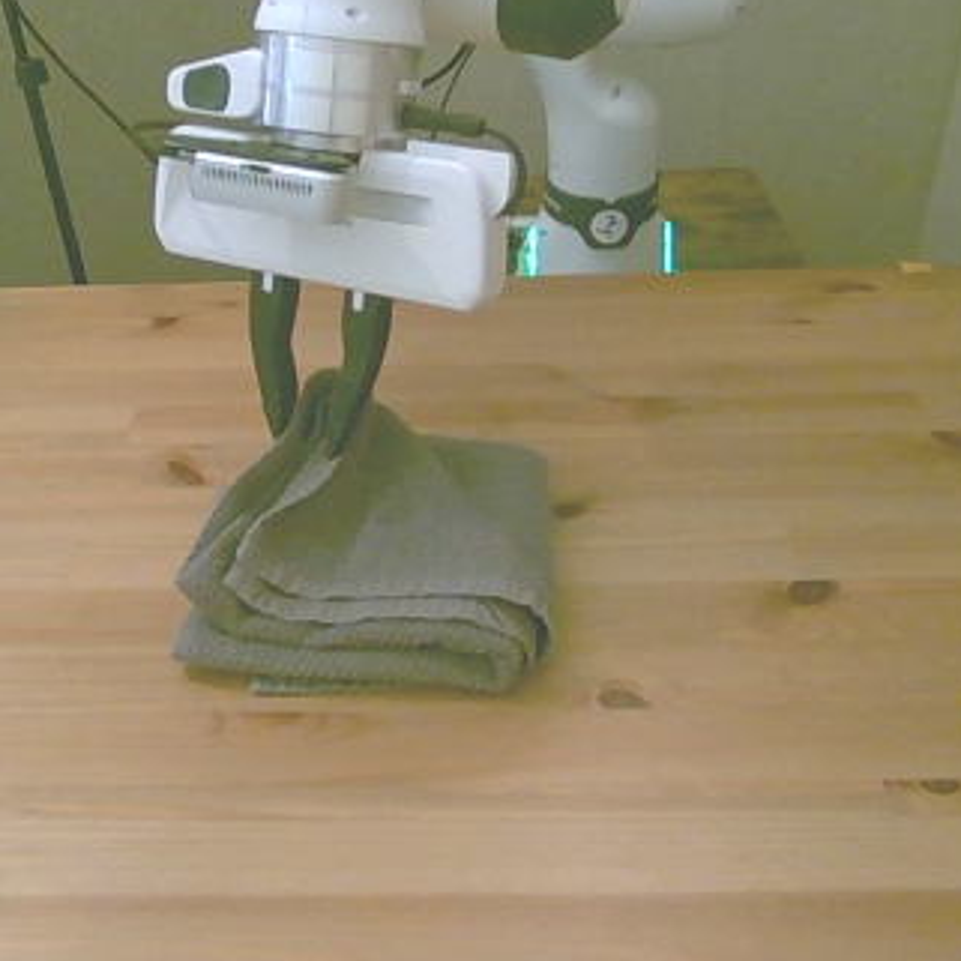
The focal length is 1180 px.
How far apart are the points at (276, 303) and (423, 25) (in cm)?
17.3
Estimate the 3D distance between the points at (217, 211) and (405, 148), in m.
0.12
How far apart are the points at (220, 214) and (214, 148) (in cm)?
3.5
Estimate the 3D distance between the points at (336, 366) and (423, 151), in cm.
12.6
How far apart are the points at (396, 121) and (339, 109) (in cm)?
3.3
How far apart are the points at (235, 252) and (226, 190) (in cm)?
3.4
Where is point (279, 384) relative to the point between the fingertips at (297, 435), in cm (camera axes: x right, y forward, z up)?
-0.9, -1.3, 2.9
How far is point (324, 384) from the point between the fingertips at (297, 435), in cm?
4.4
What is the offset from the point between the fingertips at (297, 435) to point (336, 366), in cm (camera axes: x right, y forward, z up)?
2.5, -3.3, 3.9
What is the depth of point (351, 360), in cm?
64.7
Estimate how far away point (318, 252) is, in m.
0.61
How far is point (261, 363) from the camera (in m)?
0.65
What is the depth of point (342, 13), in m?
0.56
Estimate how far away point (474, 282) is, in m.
0.58
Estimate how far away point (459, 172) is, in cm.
57.3
